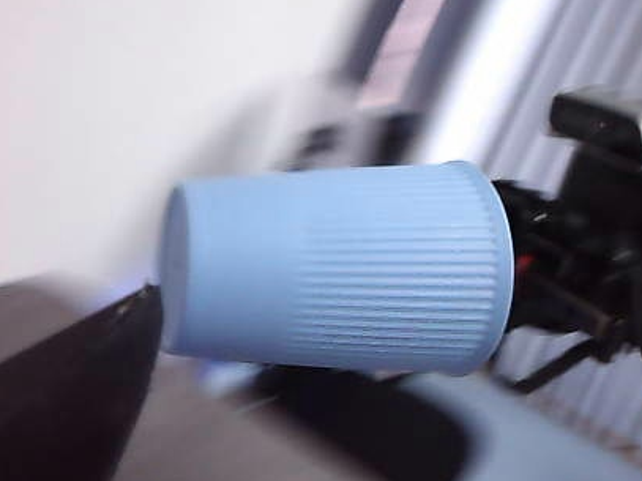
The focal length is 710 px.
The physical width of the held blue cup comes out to 7.1 centimetres.
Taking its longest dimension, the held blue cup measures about 12.2 centimetres.
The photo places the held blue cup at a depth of 23.9 centimetres.
